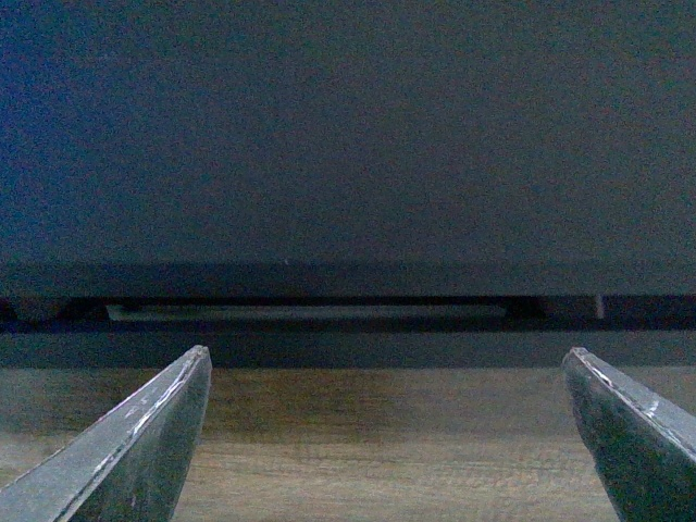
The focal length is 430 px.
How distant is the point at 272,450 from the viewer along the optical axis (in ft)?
0.851

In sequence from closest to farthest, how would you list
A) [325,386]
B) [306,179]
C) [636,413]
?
1. [636,413]
2. [306,179]
3. [325,386]

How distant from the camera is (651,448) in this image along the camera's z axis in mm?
75

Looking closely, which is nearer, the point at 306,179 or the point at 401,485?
the point at 306,179

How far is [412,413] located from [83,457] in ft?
0.701

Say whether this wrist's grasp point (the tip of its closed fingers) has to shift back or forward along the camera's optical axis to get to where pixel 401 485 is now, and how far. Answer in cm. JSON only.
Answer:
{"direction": "forward", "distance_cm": 16.1}

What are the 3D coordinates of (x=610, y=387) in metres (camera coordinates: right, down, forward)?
(0.052, 0.024, 0.085)

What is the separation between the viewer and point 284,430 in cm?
25.8

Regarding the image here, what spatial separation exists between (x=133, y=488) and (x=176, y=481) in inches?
0.65

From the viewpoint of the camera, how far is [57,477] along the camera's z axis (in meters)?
0.062

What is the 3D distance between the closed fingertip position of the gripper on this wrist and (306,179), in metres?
0.126

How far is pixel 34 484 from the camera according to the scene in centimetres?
6.1

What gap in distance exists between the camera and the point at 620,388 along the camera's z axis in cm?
8.3

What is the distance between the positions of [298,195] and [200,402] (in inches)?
4.95

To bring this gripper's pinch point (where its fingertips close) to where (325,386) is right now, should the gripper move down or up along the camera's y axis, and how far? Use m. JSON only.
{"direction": "down", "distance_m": 0.048}

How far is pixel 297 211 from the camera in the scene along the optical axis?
0.658ft

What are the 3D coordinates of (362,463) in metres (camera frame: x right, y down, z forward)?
(0.009, 0.119, 0.260)

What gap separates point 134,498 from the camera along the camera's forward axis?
0.072 m

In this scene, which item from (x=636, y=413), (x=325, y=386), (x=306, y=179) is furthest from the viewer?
(x=325, y=386)

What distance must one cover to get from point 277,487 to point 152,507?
20.6 cm

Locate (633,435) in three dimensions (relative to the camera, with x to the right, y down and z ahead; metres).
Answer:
(0.053, 0.031, 0.080)

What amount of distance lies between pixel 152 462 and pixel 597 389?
88 millimetres

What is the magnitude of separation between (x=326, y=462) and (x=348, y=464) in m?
0.013

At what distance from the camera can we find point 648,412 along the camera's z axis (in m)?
0.077

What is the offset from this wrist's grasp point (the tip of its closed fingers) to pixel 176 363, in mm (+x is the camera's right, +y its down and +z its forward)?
(-44, -2, -10)
